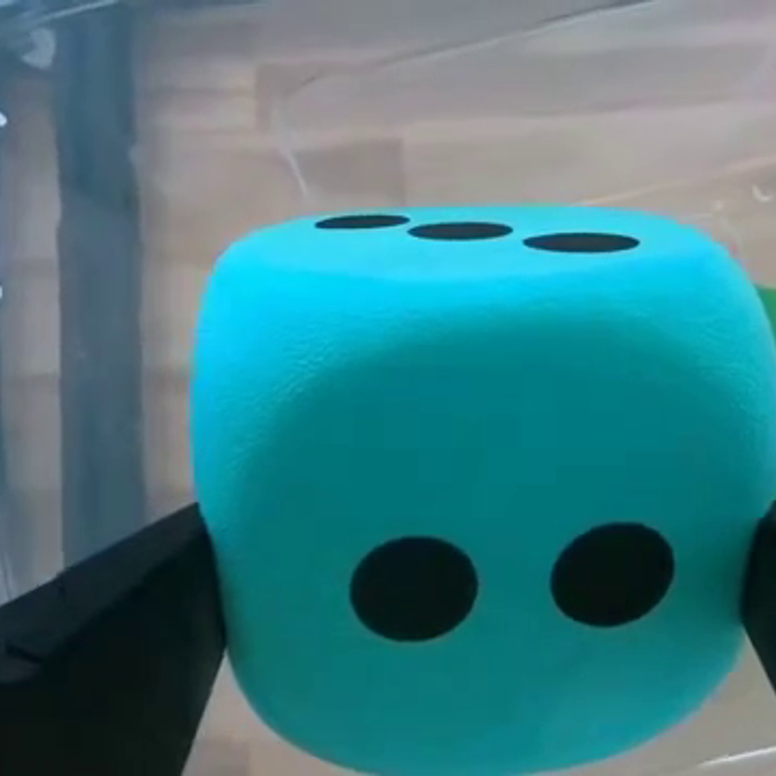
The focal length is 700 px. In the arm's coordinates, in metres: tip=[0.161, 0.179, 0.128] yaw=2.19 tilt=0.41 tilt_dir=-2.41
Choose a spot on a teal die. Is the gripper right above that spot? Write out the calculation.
Teal die: pixel (473, 486)
Where the gripper would land: (489, 515)
Error right in the picture ≈ -0.003 m
Error up in the picture ≈ 0.007 m
Picture right, in the arm's axes = (cos(yaw), sin(yaw)) = (cos(2.19), sin(2.19)) = (-0.580, 0.814)
Picture up, in the arm's axes = (-sin(yaw), cos(yaw)) = (-0.814, -0.580)
Move = error right × picture right + error up × picture up = -0.003 × (-0.580, 0.814) + 0.007 × (-0.814, -0.580) = (-0.004, -0.007) m
Target = tip + move = (0.161, 0.179) + (-0.004, -0.007) = (0.157, 0.172) m
Distance to move = √((-0.004)² + (-0.007)²) = 0.008 m
Lined up (within 0.02 m)? 0.008 < 0.02, so yes
